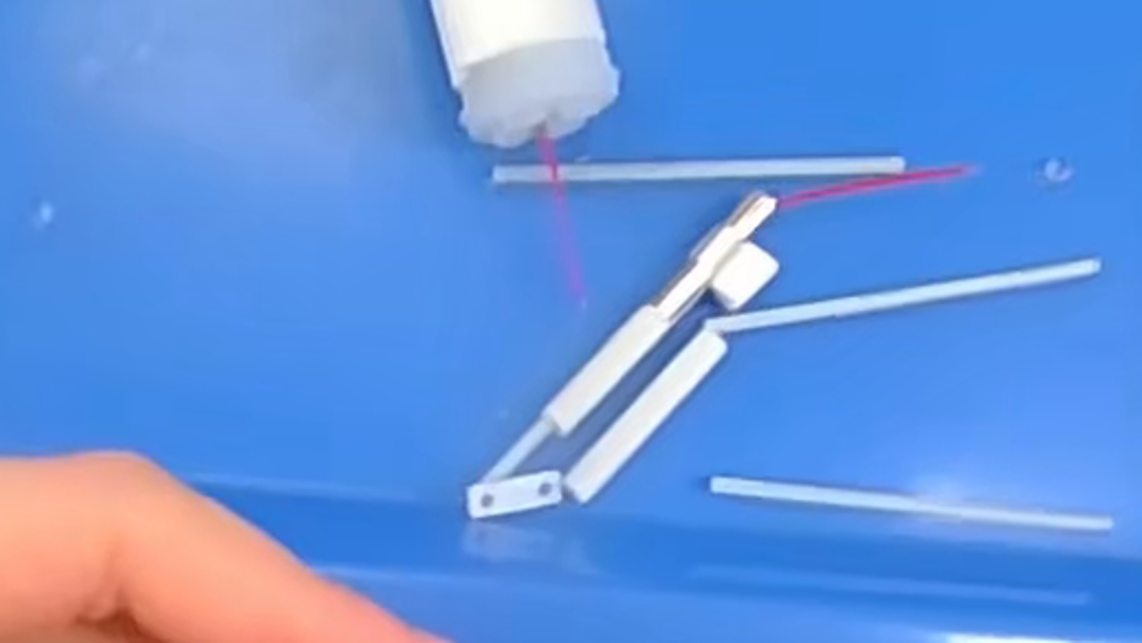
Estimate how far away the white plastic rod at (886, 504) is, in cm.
22.6
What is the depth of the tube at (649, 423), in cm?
22.1
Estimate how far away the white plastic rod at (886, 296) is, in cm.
22.7
